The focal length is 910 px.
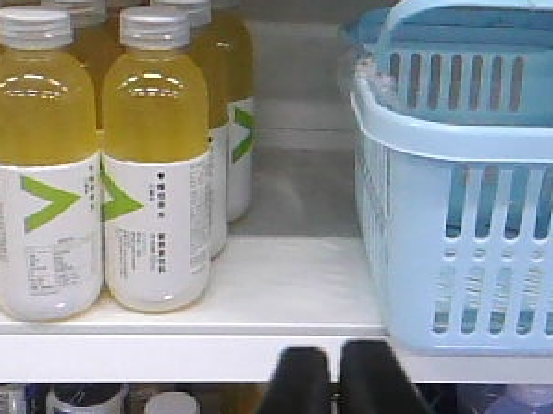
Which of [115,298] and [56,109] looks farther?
[115,298]

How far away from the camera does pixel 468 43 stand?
0.692 metres

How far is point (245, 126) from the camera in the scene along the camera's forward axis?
674 mm

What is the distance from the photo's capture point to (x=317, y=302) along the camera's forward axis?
598 mm

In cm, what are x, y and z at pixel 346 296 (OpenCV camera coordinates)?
(4.7, 6.0, 60.7)

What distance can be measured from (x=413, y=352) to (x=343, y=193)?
0.253 m

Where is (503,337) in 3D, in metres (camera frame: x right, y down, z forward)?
(0.133, 0.077, 0.530)

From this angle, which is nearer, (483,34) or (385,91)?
(385,91)

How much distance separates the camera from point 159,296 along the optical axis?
1.862 feet

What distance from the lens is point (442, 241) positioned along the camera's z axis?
19.62 inches

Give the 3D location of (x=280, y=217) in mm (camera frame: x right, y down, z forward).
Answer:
(3, 9, 725)

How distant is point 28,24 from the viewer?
502mm

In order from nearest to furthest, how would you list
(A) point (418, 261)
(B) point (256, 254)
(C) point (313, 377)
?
1. (C) point (313, 377)
2. (A) point (418, 261)
3. (B) point (256, 254)

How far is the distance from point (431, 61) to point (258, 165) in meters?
0.203

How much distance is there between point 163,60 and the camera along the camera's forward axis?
1.731ft

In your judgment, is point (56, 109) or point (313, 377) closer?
point (313, 377)

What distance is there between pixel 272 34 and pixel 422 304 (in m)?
0.396

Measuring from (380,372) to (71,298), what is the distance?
18.53 inches

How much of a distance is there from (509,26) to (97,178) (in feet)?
1.104

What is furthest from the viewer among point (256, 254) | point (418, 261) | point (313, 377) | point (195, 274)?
point (256, 254)

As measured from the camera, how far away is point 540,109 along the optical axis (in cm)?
71.0

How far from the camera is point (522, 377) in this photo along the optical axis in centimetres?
56.4

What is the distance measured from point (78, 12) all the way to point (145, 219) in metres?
0.134
